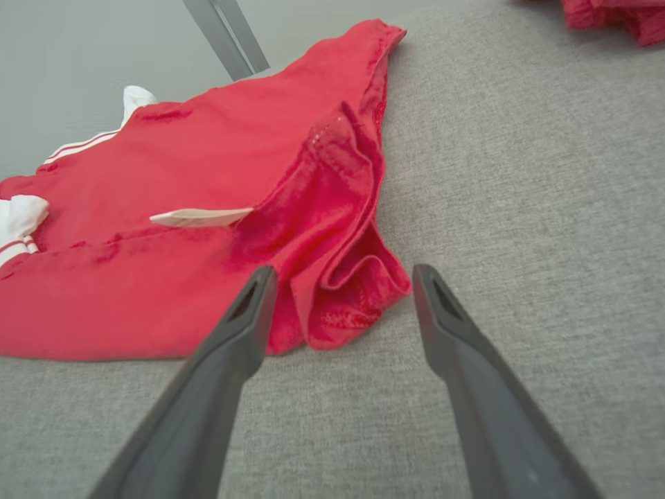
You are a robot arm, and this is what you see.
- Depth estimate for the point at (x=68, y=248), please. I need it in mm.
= 229
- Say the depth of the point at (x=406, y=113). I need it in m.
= 0.194
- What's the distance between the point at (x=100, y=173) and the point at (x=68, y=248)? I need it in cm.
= 9.2
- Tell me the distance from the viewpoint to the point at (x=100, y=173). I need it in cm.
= 29.1
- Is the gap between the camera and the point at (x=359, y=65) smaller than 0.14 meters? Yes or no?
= no
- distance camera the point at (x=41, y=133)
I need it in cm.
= 71.2
